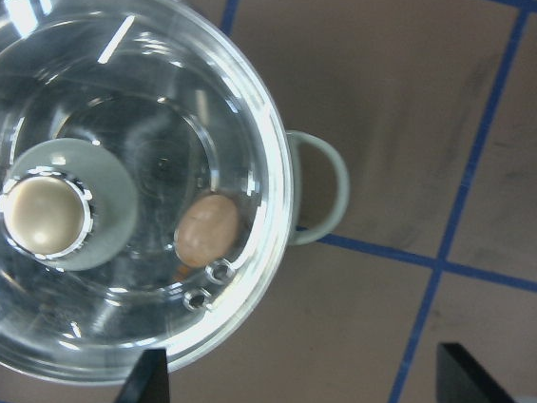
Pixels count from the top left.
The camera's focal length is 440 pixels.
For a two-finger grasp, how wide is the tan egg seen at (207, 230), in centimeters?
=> around 3.9 cm
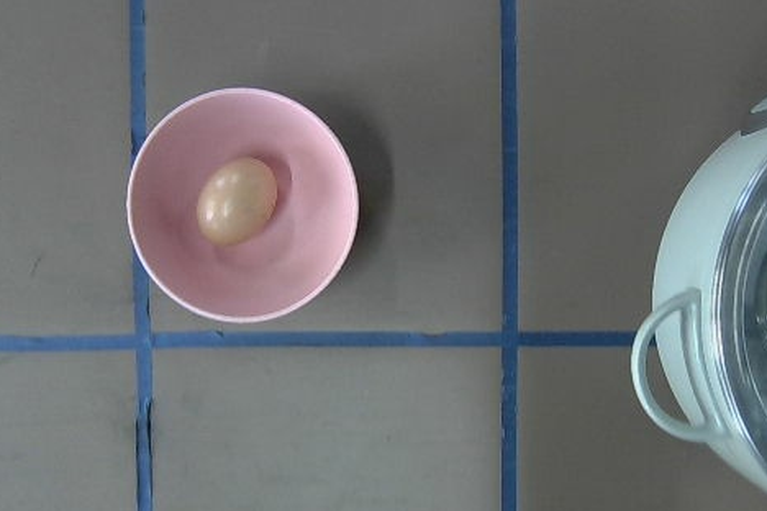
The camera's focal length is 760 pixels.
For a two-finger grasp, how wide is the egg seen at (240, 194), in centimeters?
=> around 4.6 cm
